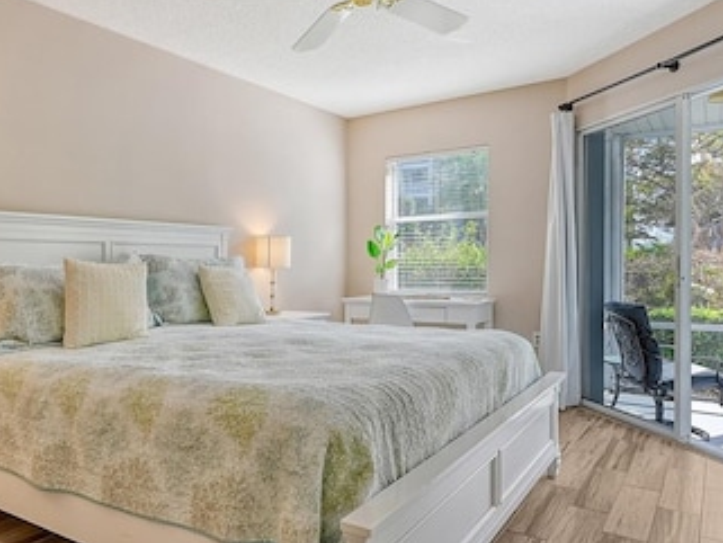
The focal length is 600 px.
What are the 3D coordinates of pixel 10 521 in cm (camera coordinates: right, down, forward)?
(-158, 112, 249)

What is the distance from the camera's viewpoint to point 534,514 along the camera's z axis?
283 centimetres

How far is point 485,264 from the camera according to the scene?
544 centimetres

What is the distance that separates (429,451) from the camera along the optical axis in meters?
2.03

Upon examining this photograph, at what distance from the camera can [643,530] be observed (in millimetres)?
2724

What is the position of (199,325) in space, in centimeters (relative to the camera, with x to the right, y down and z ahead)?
(-97, 32, 341)

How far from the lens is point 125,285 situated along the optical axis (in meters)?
2.81

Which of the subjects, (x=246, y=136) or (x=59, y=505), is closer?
(x=59, y=505)

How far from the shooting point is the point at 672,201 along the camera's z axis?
4.13 meters

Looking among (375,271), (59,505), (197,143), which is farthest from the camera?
(375,271)

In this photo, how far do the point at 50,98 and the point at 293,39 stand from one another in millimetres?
1555

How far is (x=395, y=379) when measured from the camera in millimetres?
2024

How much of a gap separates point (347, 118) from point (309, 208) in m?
1.12

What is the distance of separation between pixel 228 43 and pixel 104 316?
2.08 metres

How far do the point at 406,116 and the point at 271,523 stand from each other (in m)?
4.67

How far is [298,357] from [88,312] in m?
1.04

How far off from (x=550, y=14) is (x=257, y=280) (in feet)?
9.15

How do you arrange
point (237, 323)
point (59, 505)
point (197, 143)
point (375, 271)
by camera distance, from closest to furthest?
point (59, 505), point (237, 323), point (197, 143), point (375, 271)

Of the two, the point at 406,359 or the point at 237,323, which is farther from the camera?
the point at 237,323

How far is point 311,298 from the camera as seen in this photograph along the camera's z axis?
5501 millimetres

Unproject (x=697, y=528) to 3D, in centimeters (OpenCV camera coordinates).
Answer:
(139, 109, 278)

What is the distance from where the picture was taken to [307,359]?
234 centimetres

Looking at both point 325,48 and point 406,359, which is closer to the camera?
point 406,359
